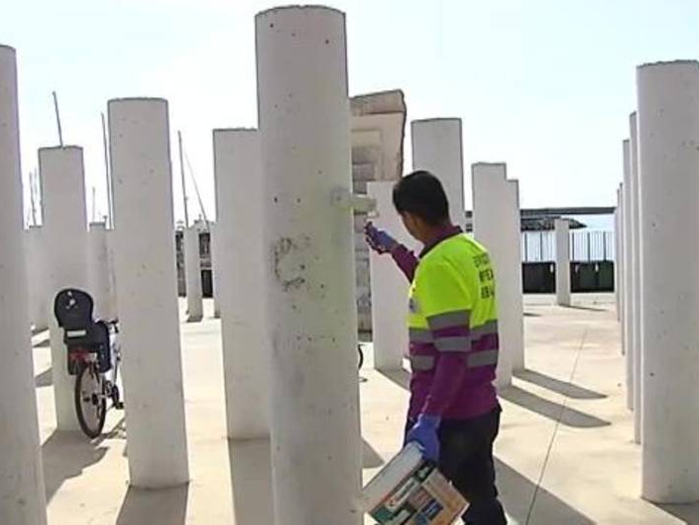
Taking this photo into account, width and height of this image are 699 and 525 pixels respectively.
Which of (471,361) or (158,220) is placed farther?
(158,220)

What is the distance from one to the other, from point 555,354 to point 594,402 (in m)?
3.76

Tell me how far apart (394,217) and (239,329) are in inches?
151

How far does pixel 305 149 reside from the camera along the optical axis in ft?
13.2

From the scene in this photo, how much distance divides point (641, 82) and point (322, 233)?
8.46 feet

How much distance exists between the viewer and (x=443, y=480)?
3.84 m

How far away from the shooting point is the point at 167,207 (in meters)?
6.60

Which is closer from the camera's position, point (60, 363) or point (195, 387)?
point (60, 363)

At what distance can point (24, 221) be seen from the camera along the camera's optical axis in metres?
5.29

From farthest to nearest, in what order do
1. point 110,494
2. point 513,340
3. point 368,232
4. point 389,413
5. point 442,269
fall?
1. point 513,340
2. point 389,413
3. point 110,494
4. point 368,232
5. point 442,269

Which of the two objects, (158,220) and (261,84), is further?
(158,220)

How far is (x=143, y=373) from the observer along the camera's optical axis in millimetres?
6608

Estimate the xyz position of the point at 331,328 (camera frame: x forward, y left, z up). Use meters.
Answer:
(4.09, 0.07, -0.26)

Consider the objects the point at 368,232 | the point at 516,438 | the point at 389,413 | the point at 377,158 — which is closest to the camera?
the point at 368,232

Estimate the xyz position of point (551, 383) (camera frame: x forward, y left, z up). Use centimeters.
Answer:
(1041, -206, -123)

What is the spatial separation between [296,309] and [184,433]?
9.96ft

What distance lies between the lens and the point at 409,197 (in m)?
4.01

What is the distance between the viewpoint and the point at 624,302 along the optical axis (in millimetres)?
8977

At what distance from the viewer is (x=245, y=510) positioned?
5.99 meters

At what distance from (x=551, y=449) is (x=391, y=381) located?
3.82 m

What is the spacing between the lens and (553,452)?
7209 millimetres

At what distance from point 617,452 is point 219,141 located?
3.69 meters

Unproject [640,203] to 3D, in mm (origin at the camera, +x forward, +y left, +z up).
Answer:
(5880, -1677, 338)
